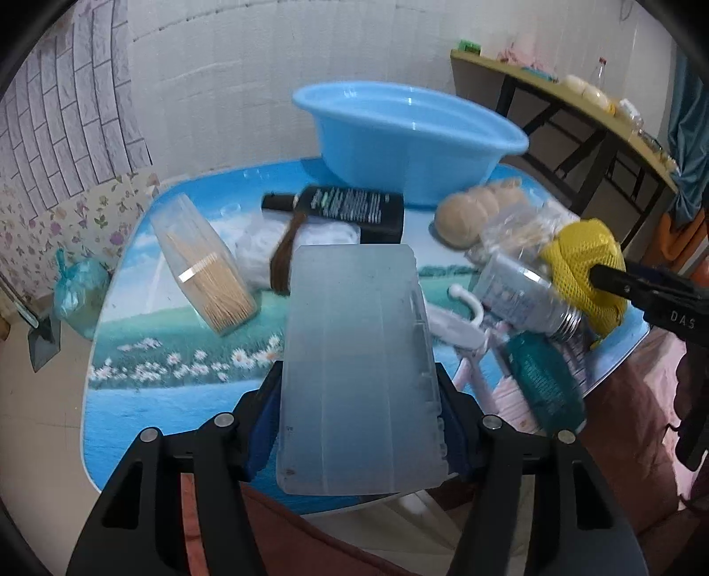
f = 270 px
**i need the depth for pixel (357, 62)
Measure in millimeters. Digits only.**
526

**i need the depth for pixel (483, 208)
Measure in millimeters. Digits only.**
193

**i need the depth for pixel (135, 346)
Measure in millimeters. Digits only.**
144

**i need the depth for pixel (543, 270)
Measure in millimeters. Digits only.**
176

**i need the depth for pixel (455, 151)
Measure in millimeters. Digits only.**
182

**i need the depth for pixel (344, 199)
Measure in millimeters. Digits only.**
215

